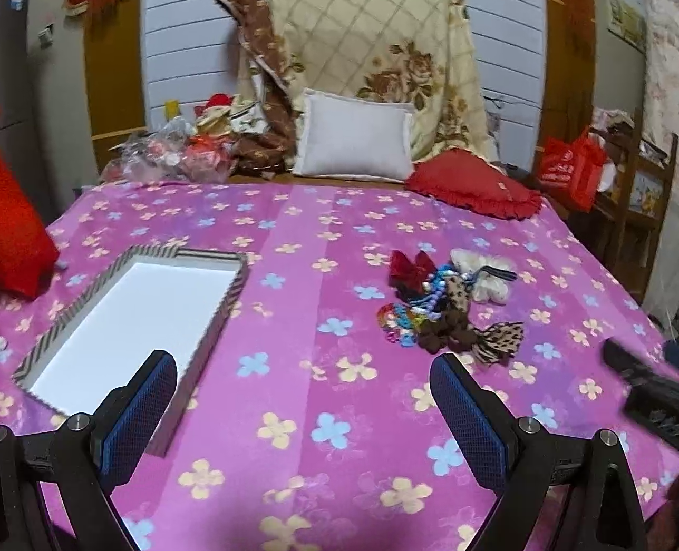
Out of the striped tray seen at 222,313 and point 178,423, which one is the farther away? The striped tray seen at 222,313
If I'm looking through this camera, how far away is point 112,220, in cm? 63.7 centimetres
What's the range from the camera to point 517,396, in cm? 33.3 centimetres
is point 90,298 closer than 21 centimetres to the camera No
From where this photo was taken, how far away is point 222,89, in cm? 111.6 centimetres
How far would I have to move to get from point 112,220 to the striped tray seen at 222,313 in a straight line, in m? 0.496 metres
